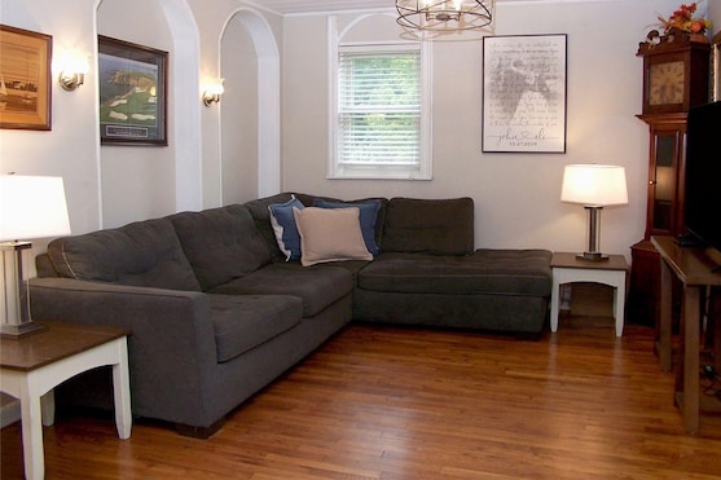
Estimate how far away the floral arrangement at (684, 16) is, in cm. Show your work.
Opposite edges: (658, 23), (710, 23)
Physical size ≈ 34.9 cm
Apparent size = 710 − 658 = 52 px
Focal length ≈ 610 px
Depth = focal length × physical size / apparent size = 610 × 34.9 / 52 = 409.4 cm
